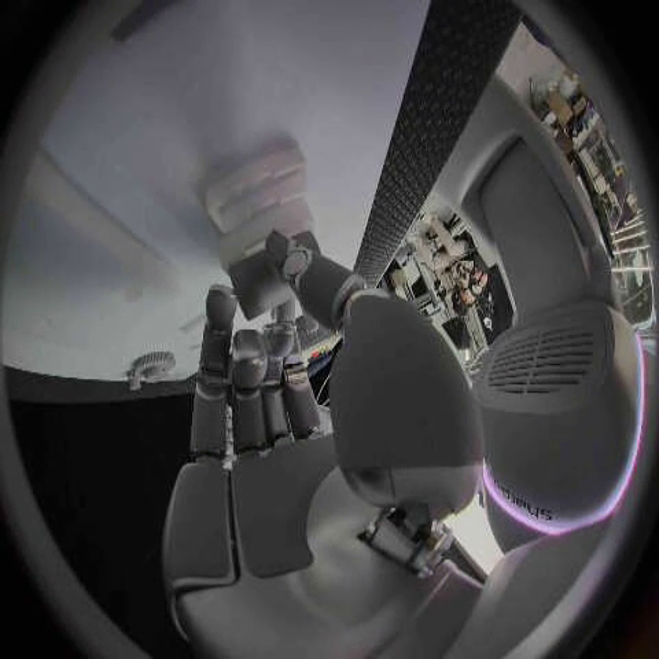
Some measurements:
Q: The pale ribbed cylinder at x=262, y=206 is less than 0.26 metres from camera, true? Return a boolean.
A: true
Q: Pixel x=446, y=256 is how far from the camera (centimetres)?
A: about 183.9 centimetres
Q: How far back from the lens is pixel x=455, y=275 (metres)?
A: about 2.060 metres
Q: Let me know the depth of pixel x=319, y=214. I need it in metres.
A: about 0.136 metres
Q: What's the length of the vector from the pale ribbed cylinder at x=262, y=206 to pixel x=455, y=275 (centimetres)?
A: about 268.9 centimetres
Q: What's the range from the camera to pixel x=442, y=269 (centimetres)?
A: about 216.2 centimetres
